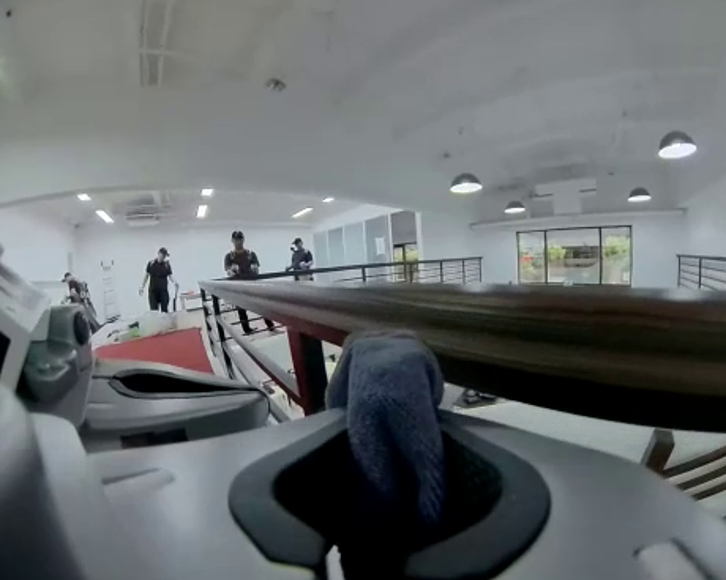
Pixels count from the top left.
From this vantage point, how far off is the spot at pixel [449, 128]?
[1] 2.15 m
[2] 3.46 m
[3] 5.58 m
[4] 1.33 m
2
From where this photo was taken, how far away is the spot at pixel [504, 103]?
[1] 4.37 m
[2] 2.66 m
2
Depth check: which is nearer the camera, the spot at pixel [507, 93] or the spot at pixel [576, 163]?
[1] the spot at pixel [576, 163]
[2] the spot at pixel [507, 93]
2
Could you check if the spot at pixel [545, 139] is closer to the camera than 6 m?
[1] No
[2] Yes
2
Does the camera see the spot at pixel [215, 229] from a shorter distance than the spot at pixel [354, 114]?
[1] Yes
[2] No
2
